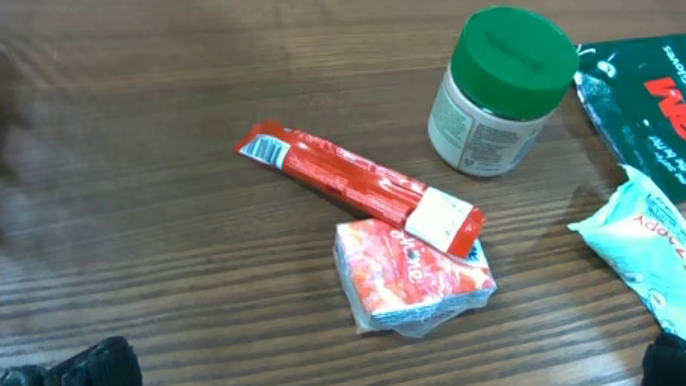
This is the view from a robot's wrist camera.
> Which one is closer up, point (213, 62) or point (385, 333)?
point (385, 333)
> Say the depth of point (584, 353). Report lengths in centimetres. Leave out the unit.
25.3
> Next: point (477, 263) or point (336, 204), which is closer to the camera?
point (477, 263)
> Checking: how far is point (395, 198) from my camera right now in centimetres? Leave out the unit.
25.4
